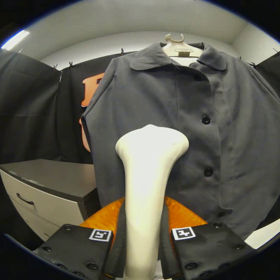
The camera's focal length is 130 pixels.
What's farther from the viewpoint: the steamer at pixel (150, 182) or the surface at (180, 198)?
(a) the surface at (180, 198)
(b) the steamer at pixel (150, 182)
(a) the surface at (180, 198)
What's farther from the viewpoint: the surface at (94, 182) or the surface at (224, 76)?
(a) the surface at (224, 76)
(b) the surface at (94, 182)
(b) the surface at (94, 182)
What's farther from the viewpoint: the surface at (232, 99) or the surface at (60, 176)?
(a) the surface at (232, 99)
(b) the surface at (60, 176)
(b) the surface at (60, 176)
